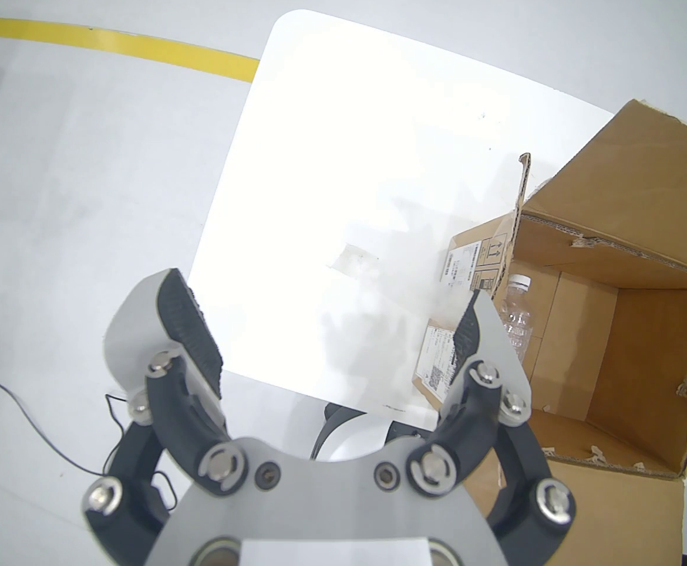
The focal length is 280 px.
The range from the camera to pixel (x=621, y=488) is 281 mm.
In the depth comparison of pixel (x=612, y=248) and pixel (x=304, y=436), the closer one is pixel (x=612, y=248).
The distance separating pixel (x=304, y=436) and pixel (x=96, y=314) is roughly 907 mm.
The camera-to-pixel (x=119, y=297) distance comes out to 993 mm.
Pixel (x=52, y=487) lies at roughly 969 mm from the camera.
